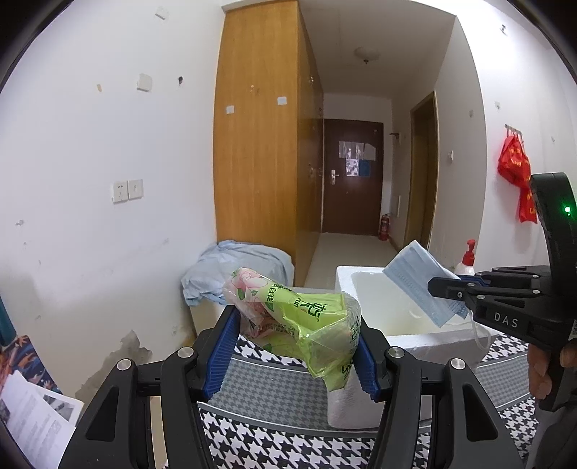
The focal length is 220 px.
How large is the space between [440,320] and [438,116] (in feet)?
7.40

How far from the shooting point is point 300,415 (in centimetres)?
24.0

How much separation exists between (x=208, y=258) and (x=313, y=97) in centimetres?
194.5

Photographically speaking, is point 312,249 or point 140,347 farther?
point 312,249

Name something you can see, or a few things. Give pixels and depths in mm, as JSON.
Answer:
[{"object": "tissue pack", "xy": [299, 321], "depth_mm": 86}, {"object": "houndstooth cloth", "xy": [274, 393], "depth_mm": 278}]

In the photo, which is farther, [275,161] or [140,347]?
[275,161]

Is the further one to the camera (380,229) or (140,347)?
(380,229)

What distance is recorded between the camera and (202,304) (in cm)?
113.4

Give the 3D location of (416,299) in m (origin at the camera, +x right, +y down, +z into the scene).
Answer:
(0.134, 0.052, 0.204)

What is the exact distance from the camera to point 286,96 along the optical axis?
1164 millimetres

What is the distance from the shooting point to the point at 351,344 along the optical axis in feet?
0.28

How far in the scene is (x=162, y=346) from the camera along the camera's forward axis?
3.265ft

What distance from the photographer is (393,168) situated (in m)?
3.25

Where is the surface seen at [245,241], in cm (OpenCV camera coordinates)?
(-31.8, -6.3, 155.5)

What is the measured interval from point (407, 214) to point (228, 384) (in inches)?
115.65

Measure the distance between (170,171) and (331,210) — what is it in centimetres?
316.0

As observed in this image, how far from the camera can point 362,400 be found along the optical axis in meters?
0.18

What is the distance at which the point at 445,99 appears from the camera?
4.112 ft
